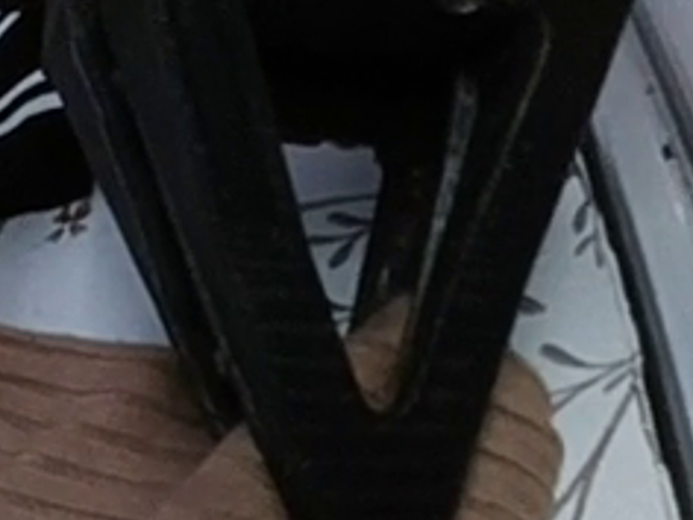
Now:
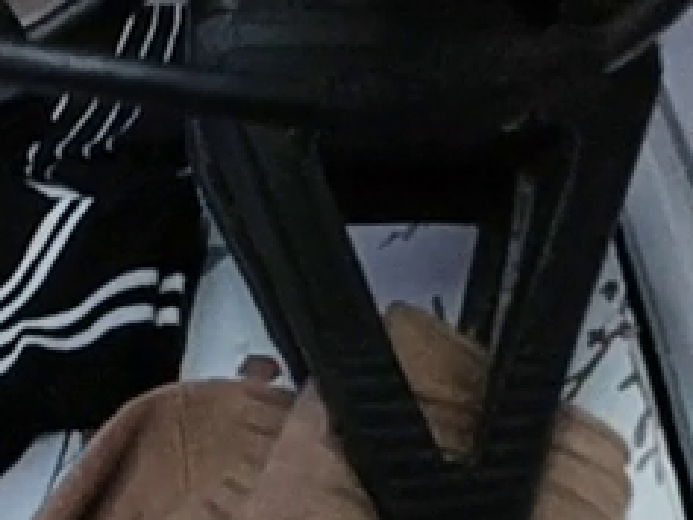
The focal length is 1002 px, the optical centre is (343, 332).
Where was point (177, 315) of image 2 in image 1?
hidden
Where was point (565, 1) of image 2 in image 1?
moved
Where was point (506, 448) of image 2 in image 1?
moved
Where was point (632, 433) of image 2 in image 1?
[571, 220]
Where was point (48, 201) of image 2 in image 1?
out of view
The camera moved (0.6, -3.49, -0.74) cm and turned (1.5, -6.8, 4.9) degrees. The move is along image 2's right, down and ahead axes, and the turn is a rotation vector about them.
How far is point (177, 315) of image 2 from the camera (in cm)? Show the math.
Match in image 1: hidden, so can't triangulate
Estimated depth ≈ 21.5 cm
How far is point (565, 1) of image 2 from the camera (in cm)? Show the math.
Match in image 1: it moved, so can't triangulate
Estimated depth ≈ 12.7 cm
